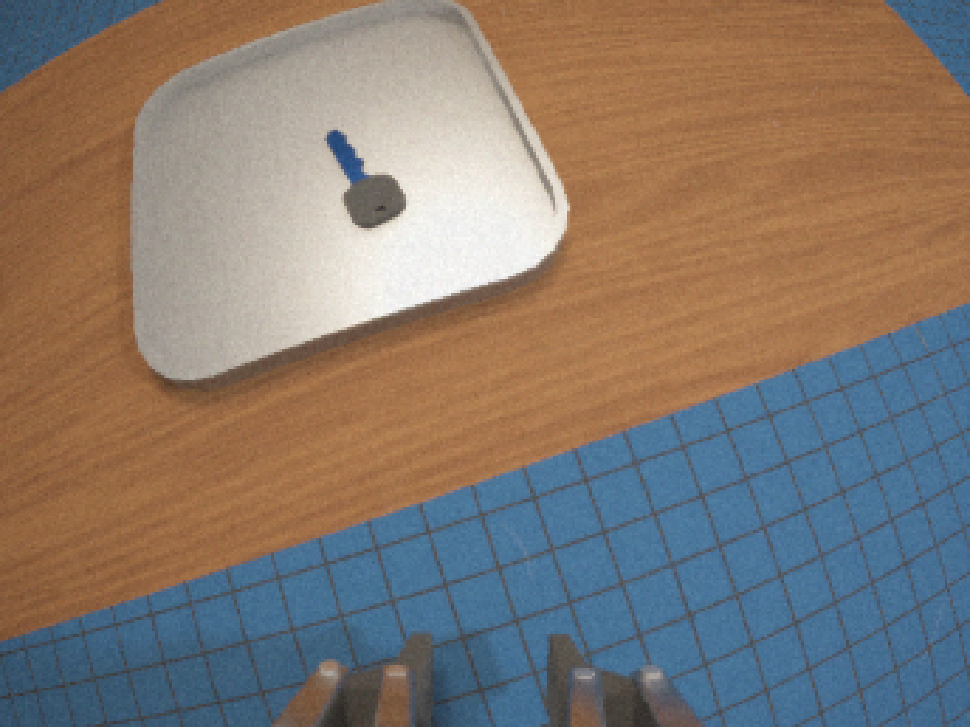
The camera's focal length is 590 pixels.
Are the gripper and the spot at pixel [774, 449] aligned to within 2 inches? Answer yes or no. No
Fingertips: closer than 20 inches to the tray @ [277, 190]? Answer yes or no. Yes
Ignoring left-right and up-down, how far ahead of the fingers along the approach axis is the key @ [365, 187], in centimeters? Approx. 6.2 centimeters
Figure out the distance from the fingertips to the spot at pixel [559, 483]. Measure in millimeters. Approx. 59 millimeters
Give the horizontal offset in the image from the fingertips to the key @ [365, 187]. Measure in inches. Left 1.8 inches
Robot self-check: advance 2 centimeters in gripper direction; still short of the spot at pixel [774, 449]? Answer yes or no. Yes
